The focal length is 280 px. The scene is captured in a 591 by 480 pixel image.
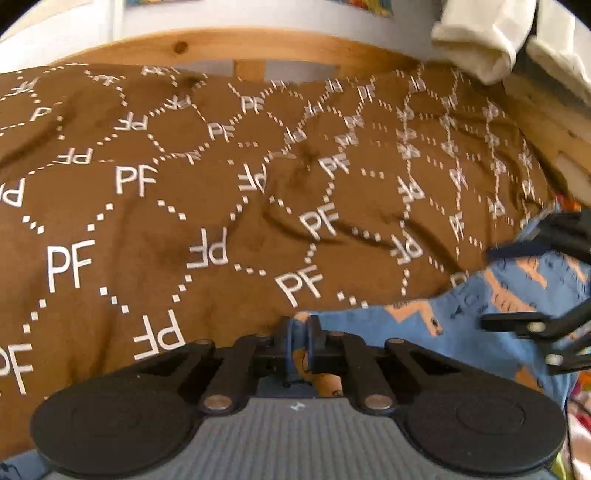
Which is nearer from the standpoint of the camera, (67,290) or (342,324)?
(67,290)

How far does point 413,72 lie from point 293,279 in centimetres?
44.4

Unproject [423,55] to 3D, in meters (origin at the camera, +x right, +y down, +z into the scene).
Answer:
(0.318, -0.513, 0.507)

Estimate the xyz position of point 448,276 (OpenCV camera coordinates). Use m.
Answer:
(0.139, 0.018, 0.229)

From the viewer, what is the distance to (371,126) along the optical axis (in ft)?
1.157

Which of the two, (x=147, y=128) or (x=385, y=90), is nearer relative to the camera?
(x=147, y=128)

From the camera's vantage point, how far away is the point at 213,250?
185 millimetres

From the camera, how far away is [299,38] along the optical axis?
1.102 ft

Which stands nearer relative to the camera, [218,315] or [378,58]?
[218,315]

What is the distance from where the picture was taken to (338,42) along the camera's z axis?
364 mm

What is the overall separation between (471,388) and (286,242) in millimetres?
172

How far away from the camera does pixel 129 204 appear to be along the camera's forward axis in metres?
0.150

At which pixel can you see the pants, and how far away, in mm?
(462, 318), 195 mm

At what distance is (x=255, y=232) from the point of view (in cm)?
20.7

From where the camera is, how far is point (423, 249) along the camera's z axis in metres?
0.228

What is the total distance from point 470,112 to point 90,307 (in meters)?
0.537

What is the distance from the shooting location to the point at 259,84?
13.07 inches

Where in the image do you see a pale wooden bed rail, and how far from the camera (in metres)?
(229,43), 0.296 metres

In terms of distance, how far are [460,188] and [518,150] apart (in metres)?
0.191

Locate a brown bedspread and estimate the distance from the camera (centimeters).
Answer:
(207, 207), 18.7 centimeters
